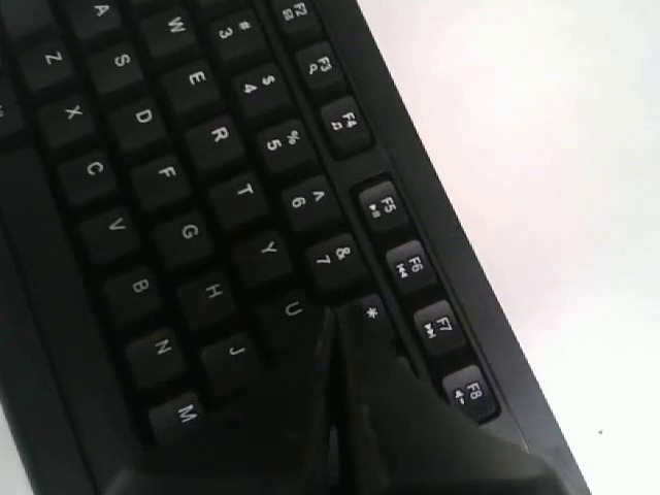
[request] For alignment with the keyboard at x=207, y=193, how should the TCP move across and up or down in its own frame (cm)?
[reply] 3.7 cm left / 3.0 cm up.
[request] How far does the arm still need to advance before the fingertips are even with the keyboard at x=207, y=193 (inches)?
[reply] 1.7 in.
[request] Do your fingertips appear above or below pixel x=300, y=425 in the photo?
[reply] Above.
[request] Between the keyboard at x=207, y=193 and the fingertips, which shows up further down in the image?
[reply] The fingertips.
